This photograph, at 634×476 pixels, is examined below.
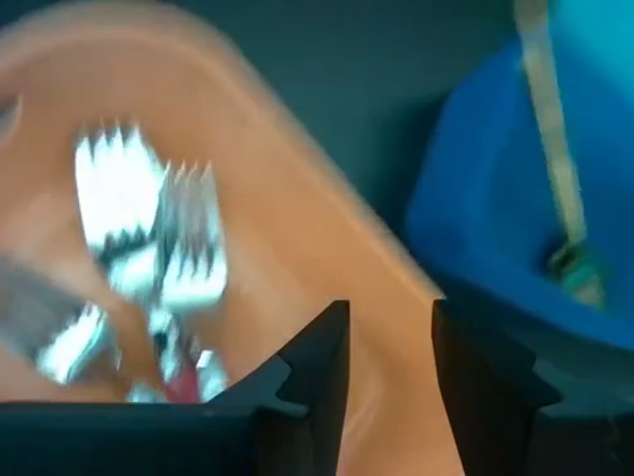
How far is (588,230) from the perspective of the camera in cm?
29.0

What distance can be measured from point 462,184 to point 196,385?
137mm

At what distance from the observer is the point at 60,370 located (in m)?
0.163

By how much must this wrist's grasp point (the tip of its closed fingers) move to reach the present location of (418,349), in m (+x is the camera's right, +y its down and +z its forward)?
(0.025, 0.028, 0.074)

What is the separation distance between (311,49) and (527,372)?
0.200 m

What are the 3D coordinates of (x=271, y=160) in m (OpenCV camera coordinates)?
(-0.016, -0.027, 0.153)

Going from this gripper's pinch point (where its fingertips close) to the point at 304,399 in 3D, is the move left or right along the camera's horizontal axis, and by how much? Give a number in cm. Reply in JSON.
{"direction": "left", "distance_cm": 2.0}

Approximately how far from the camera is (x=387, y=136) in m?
0.236

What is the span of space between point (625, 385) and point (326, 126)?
291 millimetres

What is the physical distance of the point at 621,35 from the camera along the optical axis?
29.6 cm

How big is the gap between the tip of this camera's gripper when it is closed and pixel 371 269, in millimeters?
54

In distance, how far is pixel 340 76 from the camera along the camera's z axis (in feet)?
0.747

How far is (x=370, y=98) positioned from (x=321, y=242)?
104 mm

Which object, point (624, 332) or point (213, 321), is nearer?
point (213, 321)

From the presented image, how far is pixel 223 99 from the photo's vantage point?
5.55 inches

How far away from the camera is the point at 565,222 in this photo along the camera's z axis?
25.0 cm

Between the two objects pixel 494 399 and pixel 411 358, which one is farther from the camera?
pixel 411 358

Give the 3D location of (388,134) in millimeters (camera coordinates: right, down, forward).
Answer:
(40, -58, 237)

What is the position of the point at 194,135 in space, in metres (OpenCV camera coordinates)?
(-0.046, -0.039, 0.166)

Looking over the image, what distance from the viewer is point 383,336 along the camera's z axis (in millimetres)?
193

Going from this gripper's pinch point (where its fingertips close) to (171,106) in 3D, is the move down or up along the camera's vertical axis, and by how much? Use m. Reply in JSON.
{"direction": "up", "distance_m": 0.066}

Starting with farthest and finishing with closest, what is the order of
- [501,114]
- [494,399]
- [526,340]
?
[526,340]
[501,114]
[494,399]

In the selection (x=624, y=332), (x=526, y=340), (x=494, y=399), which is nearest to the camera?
(x=494, y=399)

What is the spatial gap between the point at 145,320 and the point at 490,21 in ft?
0.874

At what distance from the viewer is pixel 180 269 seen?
0.173 meters

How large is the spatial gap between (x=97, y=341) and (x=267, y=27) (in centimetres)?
16.2

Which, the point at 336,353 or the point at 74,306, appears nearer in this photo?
the point at 336,353
